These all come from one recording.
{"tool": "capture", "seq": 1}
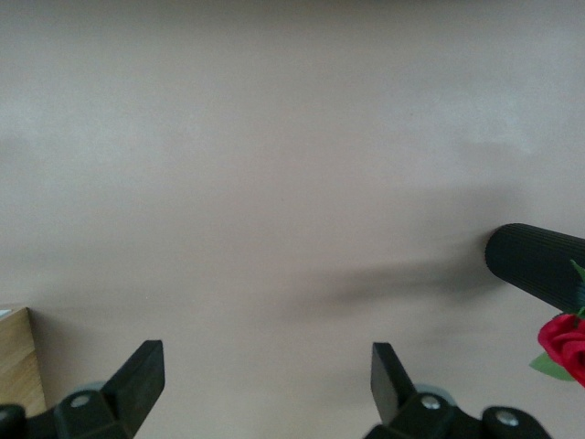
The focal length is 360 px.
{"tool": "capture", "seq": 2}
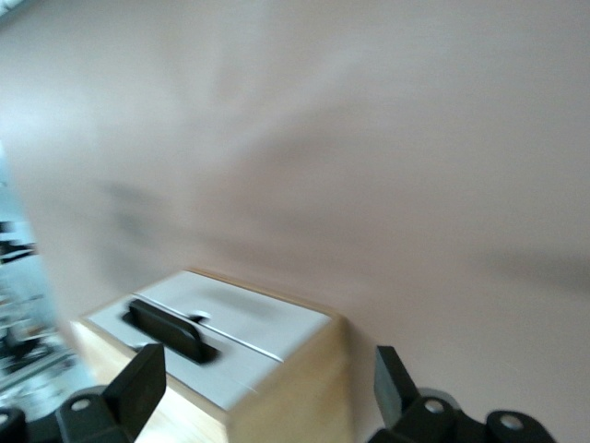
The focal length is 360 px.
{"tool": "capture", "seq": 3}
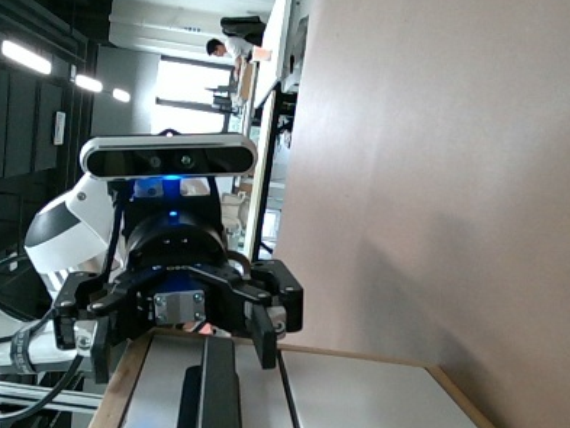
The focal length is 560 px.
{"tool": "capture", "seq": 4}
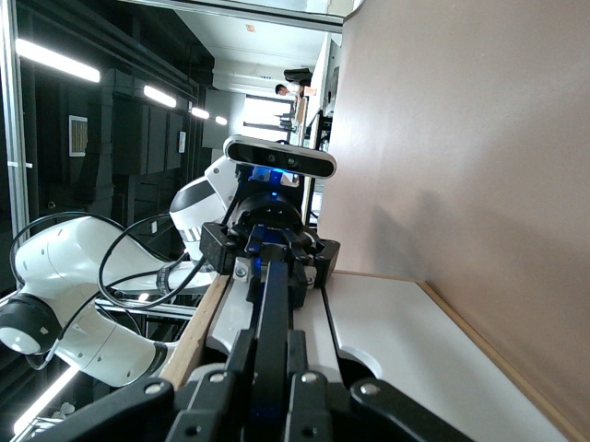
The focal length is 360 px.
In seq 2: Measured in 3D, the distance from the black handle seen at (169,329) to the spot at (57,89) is 72.7 cm.
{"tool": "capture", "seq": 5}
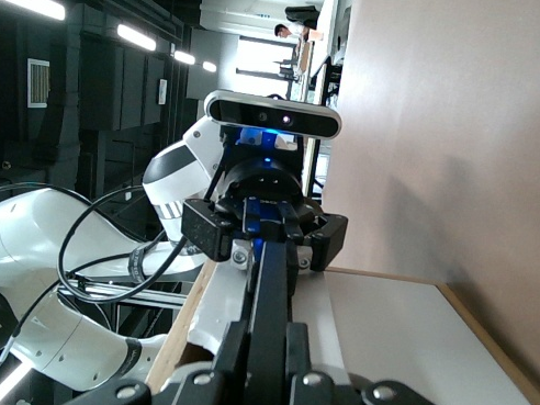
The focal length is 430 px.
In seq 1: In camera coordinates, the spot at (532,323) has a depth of 59.8 cm.
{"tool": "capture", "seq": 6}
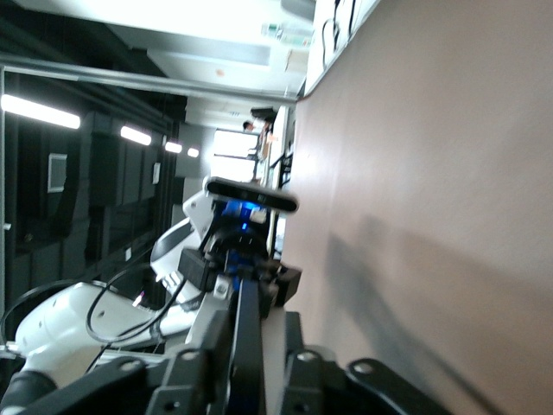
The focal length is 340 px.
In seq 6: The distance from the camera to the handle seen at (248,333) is 14.2 cm.
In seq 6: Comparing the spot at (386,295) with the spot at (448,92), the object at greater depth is the spot at (386,295).
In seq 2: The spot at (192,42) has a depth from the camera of 49.0 cm.
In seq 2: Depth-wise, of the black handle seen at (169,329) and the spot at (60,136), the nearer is the black handle seen at (169,329).
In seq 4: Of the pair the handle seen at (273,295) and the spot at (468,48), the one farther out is the spot at (468,48).
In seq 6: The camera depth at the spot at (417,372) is 27.8 cm.
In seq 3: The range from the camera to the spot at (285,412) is 26.3 cm.
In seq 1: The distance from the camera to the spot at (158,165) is 54.3 cm.
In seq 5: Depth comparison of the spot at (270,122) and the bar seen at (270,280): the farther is the spot at (270,122).
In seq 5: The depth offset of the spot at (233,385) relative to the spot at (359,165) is -74.2 cm.
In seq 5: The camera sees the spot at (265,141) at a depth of 32.9 cm.
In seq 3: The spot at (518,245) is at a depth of 31.5 cm.
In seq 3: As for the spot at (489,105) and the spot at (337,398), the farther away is the spot at (489,105).
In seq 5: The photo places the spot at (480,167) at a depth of 33.5 cm.
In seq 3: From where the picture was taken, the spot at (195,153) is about 35.3 cm away.
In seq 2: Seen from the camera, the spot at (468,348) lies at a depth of 36.8 cm.
